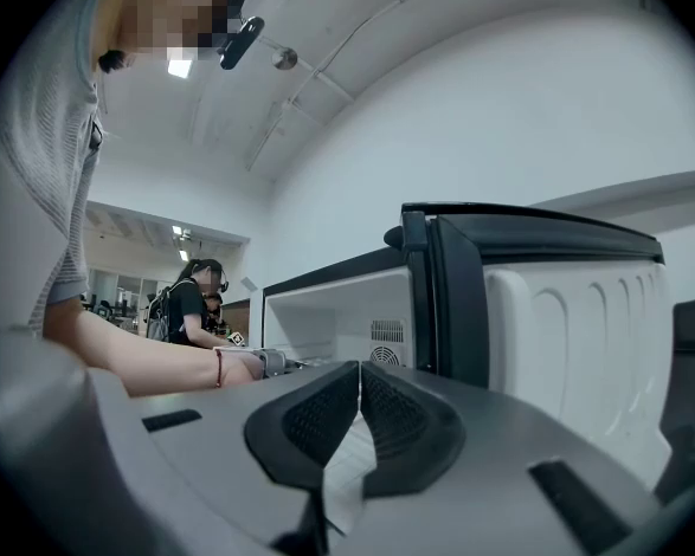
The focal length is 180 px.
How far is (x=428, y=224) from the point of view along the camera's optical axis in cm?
9.3

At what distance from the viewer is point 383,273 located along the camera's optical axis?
16.8 centimetres

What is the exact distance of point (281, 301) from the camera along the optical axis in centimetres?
38.2

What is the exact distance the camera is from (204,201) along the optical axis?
5.565ft

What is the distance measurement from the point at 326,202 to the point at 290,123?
1.20 m

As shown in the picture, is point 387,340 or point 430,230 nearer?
point 430,230

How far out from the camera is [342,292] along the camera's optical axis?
255 millimetres

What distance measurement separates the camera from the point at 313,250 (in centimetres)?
124.6

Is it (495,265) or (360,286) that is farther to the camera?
(360,286)

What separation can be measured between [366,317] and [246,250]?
2.14 meters

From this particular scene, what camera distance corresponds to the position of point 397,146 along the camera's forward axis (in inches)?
31.51

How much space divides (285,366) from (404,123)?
119.5cm

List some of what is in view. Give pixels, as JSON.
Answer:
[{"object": "fridge door", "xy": [566, 334]}]

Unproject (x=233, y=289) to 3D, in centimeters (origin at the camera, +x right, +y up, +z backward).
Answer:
(-220.3, -22.0, -317.5)

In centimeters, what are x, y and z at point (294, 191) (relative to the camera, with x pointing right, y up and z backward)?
(-55.0, 88.3, -168.9)

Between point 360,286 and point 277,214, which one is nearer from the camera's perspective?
point 360,286

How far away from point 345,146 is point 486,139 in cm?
99.0

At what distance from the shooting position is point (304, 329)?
446 mm
